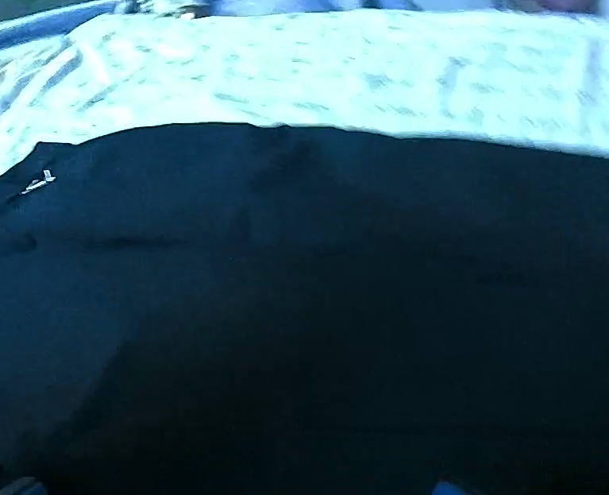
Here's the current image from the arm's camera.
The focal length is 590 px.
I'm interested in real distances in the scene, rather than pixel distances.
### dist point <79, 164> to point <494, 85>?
About 13.9 inches

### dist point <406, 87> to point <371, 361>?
About 12.9 inches

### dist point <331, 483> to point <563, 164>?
About 10.5 inches

